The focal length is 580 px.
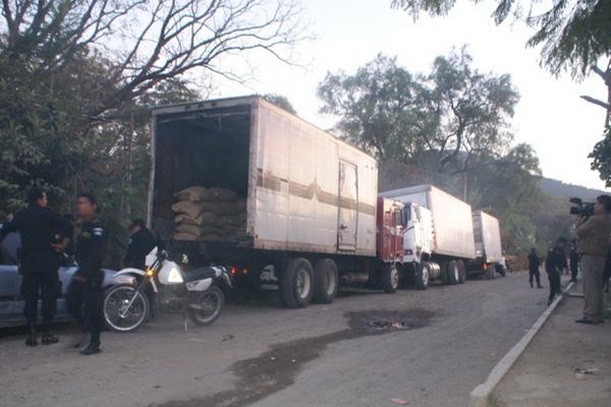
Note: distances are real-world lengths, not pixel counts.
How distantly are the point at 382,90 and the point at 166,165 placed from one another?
30.7 metres

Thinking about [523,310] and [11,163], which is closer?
[11,163]

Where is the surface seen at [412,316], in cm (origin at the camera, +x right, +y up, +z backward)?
(200, -211, -1081)

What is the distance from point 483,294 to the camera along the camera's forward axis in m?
16.7

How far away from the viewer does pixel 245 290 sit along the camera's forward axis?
41.1ft

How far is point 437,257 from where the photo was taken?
22203 mm

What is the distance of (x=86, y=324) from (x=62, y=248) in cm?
96

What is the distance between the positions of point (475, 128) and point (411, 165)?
553cm

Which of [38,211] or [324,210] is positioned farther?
[324,210]

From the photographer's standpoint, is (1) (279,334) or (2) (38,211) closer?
(2) (38,211)

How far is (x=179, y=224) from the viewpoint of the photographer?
36.2ft

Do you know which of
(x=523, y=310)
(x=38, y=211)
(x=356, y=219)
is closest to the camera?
(x=38, y=211)

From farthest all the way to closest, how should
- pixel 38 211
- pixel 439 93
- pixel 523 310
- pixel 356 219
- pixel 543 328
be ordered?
pixel 439 93, pixel 356 219, pixel 523 310, pixel 543 328, pixel 38 211

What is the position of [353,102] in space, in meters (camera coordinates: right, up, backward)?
(3.36, 7.04, -40.47)

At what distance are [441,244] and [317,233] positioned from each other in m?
10.2

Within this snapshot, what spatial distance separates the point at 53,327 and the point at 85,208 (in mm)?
2445

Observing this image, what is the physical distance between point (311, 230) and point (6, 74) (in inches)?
244

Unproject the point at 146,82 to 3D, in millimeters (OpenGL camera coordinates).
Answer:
(-4192, 3174, -15312)

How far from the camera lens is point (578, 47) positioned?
5.93 meters

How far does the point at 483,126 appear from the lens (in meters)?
39.7

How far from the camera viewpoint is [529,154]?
41.2 metres

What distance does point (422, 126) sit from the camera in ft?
127

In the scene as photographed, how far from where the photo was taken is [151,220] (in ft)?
35.4
